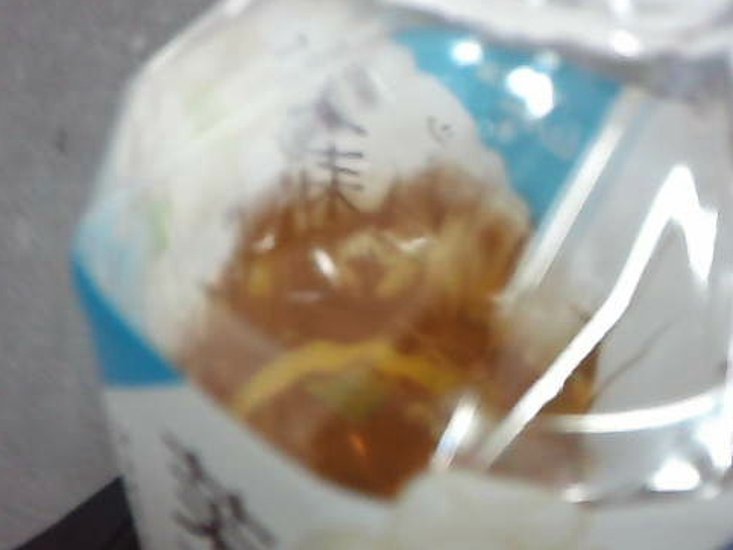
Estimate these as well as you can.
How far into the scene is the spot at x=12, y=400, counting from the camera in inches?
11.1
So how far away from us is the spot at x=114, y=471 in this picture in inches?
10.2
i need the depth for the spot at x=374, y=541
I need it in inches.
3.4
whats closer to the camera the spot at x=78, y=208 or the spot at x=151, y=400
spot at x=151, y=400
